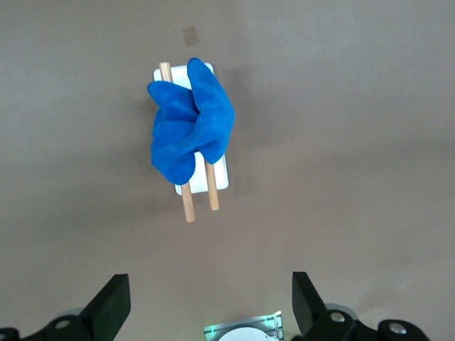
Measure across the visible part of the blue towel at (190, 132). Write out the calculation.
True span ≈ 12.4 cm
Endpoints: (160, 81), (208, 162)
Apparent span = √((208 − 160)² + (162 − 81)²) = 94 px
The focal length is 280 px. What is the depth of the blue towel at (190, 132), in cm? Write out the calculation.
Depth = focal length × true span / apparent span = 280 × 12.4 / 94 = 36.9 cm
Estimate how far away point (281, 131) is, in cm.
54.6
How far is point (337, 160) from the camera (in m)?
0.575
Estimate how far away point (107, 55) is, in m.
0.474
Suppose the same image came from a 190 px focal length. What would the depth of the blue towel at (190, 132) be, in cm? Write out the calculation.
Depth = focal length × true span / apparent span = 190 × 12.4 / 94 = 25.1 cm
